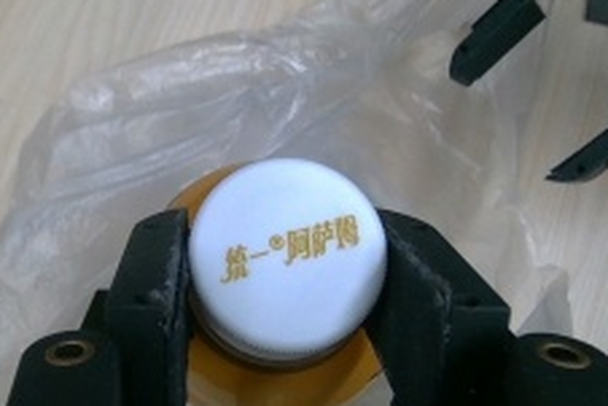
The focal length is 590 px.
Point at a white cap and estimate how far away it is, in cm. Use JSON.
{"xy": [286, 237], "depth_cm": 8.9}
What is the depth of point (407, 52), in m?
0.330
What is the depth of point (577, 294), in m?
0.296
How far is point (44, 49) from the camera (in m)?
0.342
